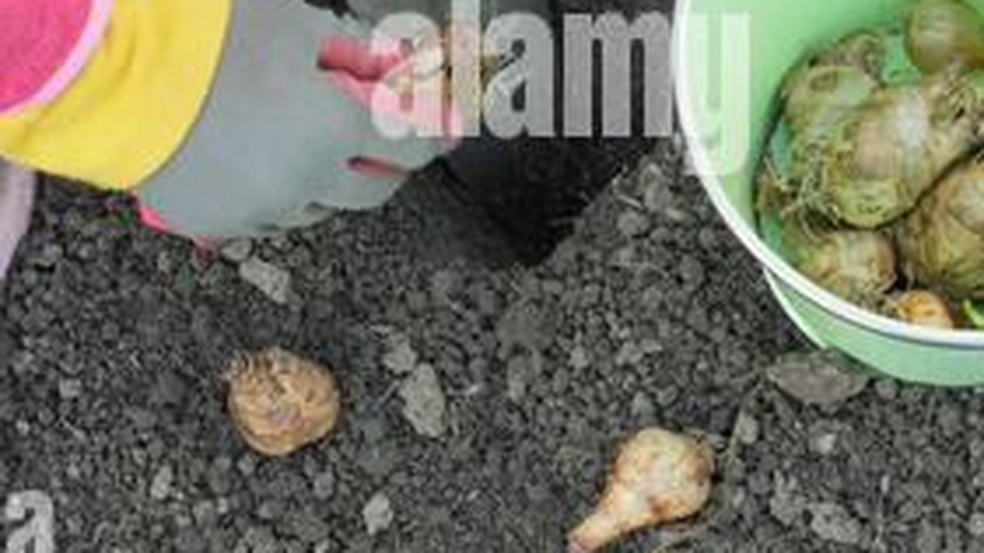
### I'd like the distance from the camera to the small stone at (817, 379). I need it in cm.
around 132 centimeters

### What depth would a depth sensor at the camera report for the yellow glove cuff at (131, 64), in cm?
around 109 centimeters

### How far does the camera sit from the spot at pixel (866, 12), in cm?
around 140 centimeters

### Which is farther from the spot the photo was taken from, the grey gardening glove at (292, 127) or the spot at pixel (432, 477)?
the spot at pixel (432, 477)

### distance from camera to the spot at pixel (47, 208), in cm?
around 140 centimeters

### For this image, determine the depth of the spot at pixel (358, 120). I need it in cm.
around 117 centimeters

